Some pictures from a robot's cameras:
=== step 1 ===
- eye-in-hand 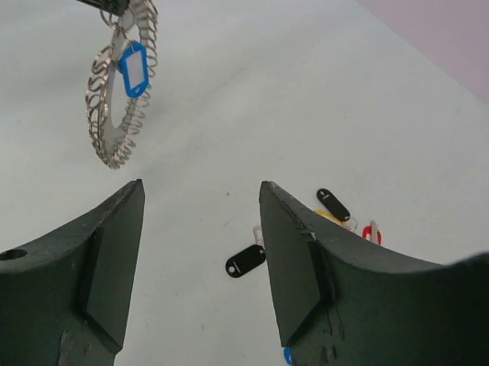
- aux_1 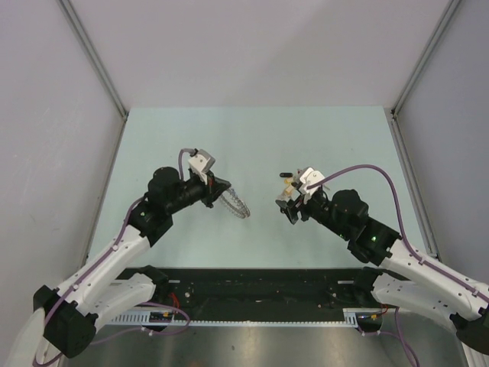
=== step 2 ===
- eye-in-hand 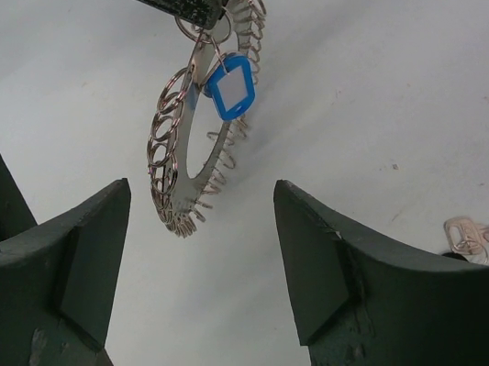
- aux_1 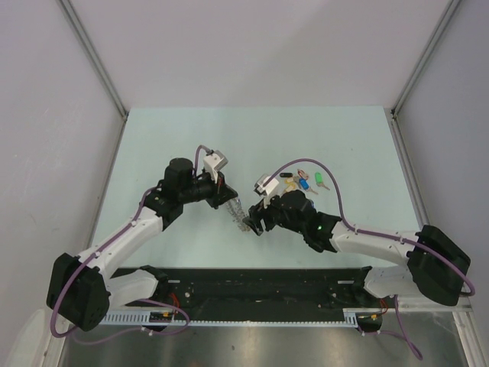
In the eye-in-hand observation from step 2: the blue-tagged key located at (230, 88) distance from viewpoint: 16 cm
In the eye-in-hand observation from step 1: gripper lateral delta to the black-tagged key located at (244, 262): Right: 4 cm
